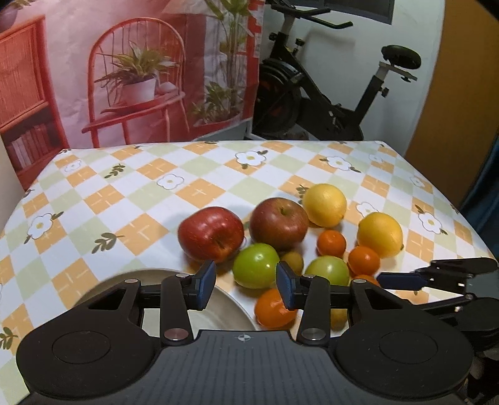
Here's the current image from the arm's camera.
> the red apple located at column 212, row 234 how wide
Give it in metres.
Approximately 0.065 metres
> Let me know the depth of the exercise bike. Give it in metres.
Approximately 1.287 metres
